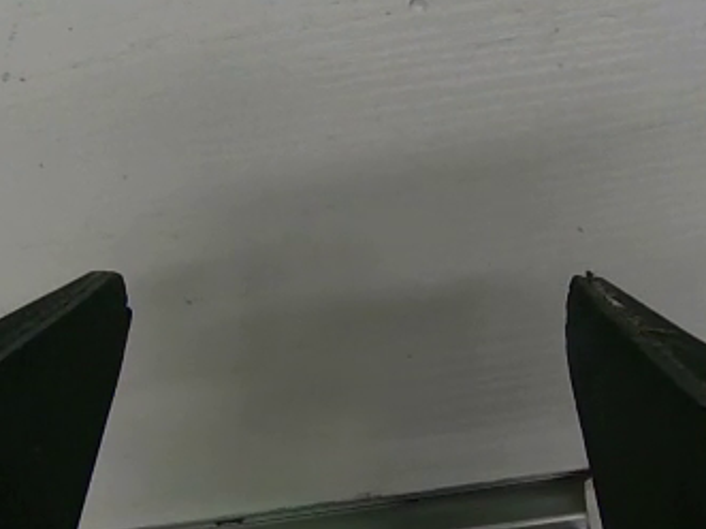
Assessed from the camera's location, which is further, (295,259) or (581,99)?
(295,259)

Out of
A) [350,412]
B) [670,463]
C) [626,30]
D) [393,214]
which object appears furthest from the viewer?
[350,412]

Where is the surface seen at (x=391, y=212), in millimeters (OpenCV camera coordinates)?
(10, -13, 207)

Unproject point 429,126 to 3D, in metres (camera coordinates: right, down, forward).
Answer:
(0.018, -0.033, 0.198)

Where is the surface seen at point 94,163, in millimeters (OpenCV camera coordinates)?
(-64, -25, 208)

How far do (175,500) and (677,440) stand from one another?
0.595ft

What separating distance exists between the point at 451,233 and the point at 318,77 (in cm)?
5.0

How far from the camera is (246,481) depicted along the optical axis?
0.244 metres

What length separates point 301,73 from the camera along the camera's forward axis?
7.68 inches

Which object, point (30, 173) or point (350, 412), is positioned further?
point (350, 412)

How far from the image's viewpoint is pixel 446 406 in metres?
0.229

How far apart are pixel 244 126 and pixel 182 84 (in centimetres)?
1.8

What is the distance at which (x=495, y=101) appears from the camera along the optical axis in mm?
194

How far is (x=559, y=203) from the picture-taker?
0.667ft

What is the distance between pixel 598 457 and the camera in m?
0.130

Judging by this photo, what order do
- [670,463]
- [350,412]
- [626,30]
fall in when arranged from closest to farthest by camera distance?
[670,463] < [626,30] < [350,412]

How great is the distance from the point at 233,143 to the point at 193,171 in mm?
13

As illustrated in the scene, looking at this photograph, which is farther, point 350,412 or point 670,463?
point 350,412

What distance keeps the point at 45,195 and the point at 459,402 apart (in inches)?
4.75

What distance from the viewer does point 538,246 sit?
0.683ft

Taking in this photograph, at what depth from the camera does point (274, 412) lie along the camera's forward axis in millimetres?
234

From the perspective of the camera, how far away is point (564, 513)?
0.239 metres

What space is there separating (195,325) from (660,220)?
0.122 m
